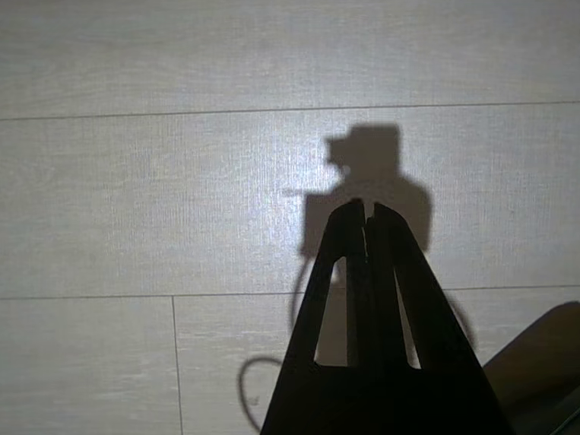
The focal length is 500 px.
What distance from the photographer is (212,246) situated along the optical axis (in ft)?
1.794

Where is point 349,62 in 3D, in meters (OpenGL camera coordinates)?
(0.063, 0.161, -0.518)

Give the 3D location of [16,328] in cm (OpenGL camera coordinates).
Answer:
(-31.1, -12.8, -57.8)

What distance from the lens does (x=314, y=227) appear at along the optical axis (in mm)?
534

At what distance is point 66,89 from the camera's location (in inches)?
21.58

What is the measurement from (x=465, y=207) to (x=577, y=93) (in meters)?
0.165

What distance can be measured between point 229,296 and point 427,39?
0.344m

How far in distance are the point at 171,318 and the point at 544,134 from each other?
1.476 feet

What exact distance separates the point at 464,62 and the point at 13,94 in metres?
0.480

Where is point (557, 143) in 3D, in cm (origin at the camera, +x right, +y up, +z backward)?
(28.3, 7.9, -50.5)

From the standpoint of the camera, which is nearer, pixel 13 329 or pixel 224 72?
pixel 224 72

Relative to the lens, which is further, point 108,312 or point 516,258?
point 108,312

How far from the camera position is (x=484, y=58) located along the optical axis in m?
0.505

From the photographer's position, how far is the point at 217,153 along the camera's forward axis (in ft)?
1.766

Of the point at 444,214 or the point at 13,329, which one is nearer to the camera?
the point at 444,214

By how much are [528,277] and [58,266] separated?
51.9 centimetres

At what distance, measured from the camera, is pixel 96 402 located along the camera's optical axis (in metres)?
0.576

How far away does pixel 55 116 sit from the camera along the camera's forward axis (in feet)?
1.811

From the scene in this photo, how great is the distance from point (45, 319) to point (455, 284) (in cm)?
46.1

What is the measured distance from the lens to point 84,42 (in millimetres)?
541

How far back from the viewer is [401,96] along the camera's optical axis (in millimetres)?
515
